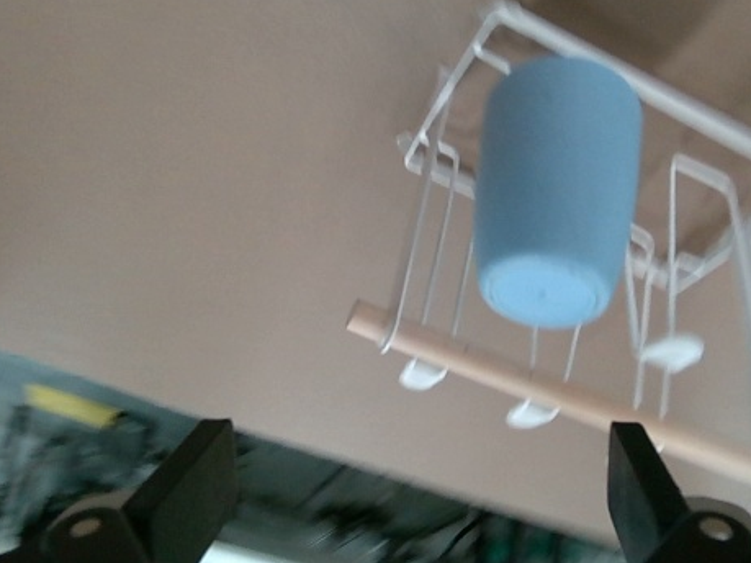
How long is the small light-blue tapered plastic cup in reality?
Approximately 12 cm
What's the distance to the small light-blue tapered plastic cup from the camera position?
Approximately 24 cm
how wide would u say the small light-blue tapered plastic cup is
Approximately 6 cm
